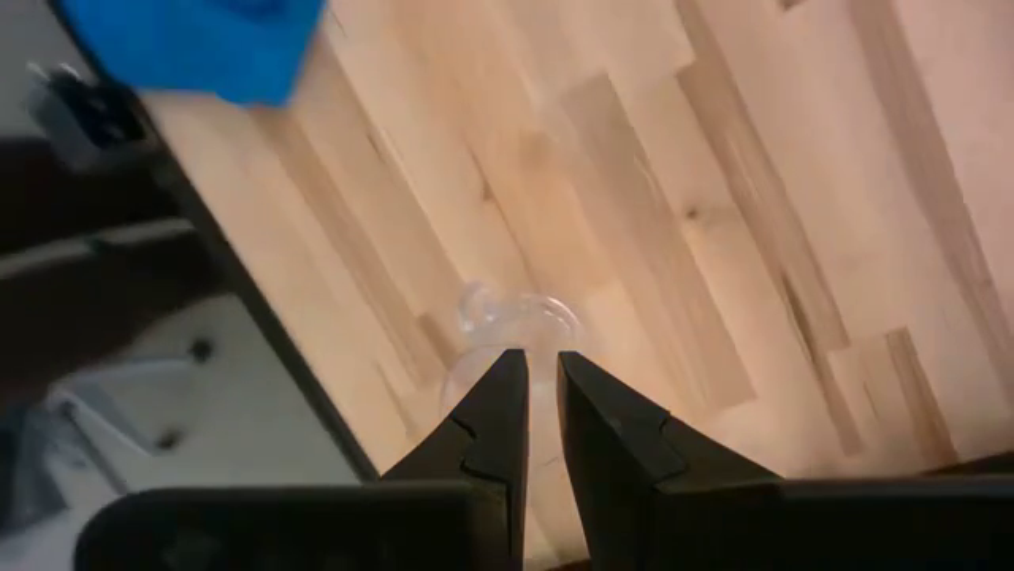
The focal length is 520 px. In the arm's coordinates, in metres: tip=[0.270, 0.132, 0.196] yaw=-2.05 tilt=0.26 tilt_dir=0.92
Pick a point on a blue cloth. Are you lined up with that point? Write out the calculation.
Blue cloth: at (216, 46)
Where the gripper would land: (613, 207)
Gap right in the picture: about -0.220 m
Gap up in the picture: about 0.089 m
Picture right, in the arm's axes = (cos(yaw), sin(yaw)) = (cos(-2.05), sin(-2.05)) = (-0.461, -0.887)
Picture up, in the arm's axes = (-sin(yaw), cos(yaw)) = (0.887, -0.461)
Move = gap right * picture right + gap up * picture up = -0.220 * (-0.461, -0.887) + 0.089 * (0.887, -0.461) = (0.180, 0.154) m
Goal = tip + move = (0.270, 0.132) + (0.180, 0.154) = (0.450, 0.286) m
Length of the move = sqrt(0.180^2 + 0.154^2) = 0.237 m
Lined up (within 0.02 m)? 0.237 >= 0.02, so no
